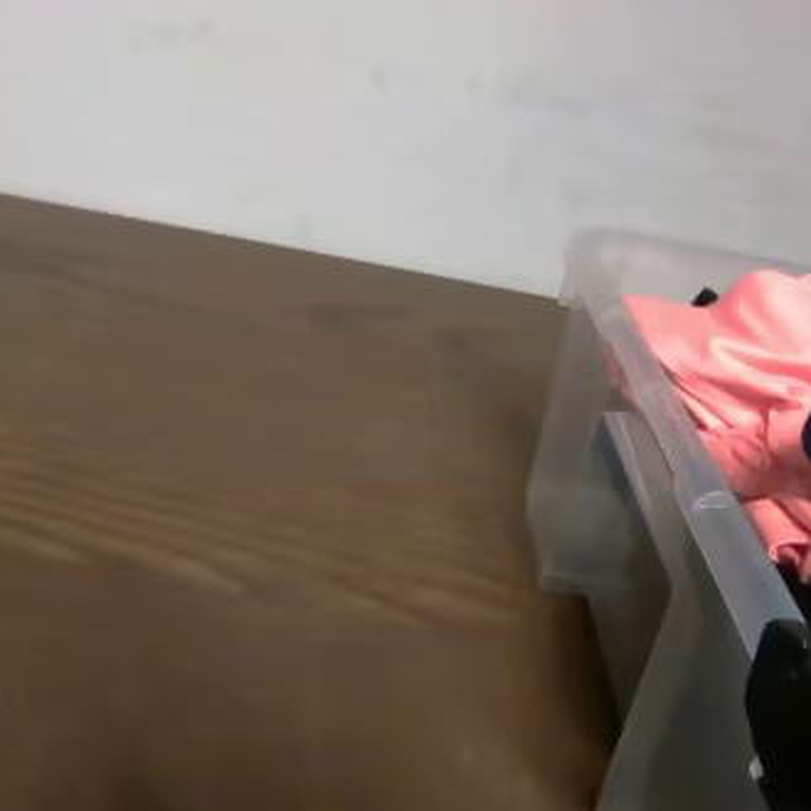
**Question:** left or right of the gripper, the pink cloth at 758,353?
**Answer:** right

**Question:** What is the projected distance from the fingertips to the pink cloth at 758,353 along the approach direction in centimetres? Roughly is fine. Digits only.
**Answer:** 19

